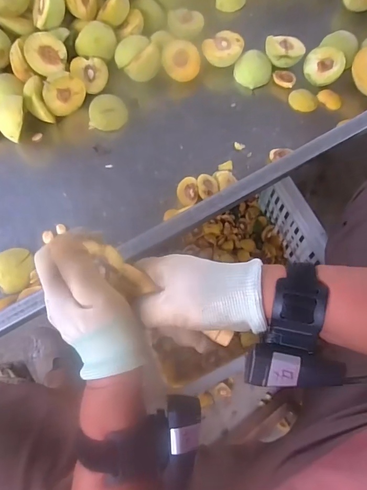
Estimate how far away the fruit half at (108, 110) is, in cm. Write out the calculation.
Edge pixels: (88, 113), (128, 113)
Physical size ≈ 6.0 cm
Apparent size = 128 − 88 = 40 px
Focal length ≈ 360 px
Distance = focal length × physical size ÷ apparent size = 360 × 6.0 ÷ 40 = 54.0 cm
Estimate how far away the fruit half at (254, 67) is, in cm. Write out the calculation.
Edge pixels: (252, 49), (252, 90)
Physical size ≈ 6.3 cm
Apparent size = 90 − 49 = 41 px
Distance = focal length × physical size ÷ apparent size = 360 × 6.3 ÷ 41 = 55.3 cm
